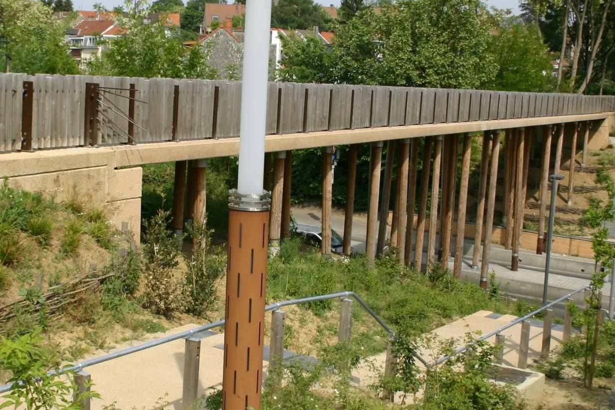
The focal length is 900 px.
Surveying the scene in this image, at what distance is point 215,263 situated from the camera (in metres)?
11.9

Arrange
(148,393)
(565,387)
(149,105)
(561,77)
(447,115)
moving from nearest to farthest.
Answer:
(148,393)
(565,387)
(149,105)
(447,115)
(561,77)

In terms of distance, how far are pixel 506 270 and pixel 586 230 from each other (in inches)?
270

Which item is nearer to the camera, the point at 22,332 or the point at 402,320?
the point at 22,332

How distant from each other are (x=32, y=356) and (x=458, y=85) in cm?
3461

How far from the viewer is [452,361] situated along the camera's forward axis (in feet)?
26.1

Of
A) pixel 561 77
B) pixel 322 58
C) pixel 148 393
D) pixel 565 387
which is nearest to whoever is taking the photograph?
pixel 148 393

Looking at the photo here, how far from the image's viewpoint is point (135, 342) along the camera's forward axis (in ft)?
31.5

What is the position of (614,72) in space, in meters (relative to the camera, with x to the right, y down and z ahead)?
(23.16, -10.00, 70.00)

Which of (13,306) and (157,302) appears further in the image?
(157,302)

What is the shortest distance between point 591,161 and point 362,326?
37.0m

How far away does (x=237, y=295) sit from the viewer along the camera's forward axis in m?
6.01

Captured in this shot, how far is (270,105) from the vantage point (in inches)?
657

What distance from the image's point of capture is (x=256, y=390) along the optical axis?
6103mm

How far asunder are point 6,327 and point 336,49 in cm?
3388

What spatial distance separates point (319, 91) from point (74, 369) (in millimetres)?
13592

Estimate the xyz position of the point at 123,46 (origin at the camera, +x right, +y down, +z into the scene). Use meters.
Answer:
(-5.32, -4.57, 25.64)

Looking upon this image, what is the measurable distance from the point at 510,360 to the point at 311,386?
7.46 metres

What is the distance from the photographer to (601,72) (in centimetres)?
6417

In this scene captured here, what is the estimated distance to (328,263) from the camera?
17099 millimetres

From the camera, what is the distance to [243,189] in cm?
598

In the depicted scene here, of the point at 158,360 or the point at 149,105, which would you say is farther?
the point at 149,105

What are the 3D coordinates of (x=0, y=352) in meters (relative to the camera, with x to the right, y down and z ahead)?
(-1.54, 0.74, 4.40)
